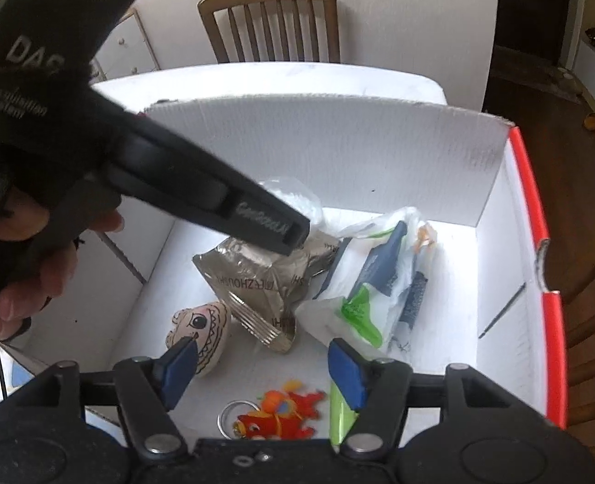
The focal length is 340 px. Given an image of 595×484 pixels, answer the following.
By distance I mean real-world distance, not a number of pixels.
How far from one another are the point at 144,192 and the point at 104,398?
0.059 m

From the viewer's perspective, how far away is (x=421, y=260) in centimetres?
20.9

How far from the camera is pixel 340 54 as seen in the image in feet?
3.611

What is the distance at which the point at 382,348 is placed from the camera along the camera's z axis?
173 millimetres

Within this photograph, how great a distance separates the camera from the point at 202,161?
3.63 inches

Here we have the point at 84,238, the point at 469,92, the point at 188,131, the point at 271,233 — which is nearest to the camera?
the point at 271,233

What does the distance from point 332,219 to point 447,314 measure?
12.4 cm

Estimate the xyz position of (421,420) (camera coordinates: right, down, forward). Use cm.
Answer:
(8.2, 11.2, 18.8)

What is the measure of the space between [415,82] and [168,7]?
1.108 metres

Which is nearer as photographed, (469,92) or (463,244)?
(463,244)

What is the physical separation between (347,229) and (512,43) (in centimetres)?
279.5

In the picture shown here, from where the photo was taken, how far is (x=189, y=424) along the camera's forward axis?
0.202 m

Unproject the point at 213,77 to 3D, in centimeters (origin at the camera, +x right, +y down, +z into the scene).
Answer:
(-12.7, -26.4, 49.2)

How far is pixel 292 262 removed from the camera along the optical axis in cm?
23.7

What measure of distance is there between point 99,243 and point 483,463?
0.249 metres

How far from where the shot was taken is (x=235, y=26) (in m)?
1.008

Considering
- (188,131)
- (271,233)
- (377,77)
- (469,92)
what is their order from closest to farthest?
(271,233)
(188,131)
(377,77)
(469,92)

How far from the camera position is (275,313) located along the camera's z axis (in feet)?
0.723

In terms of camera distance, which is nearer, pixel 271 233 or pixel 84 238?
pixel 271 233

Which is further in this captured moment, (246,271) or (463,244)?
(463,244)

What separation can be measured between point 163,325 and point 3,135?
21.0cm

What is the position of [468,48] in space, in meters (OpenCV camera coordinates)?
(0.604, -0.672, 0.940)

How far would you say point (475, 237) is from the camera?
0.865 feet
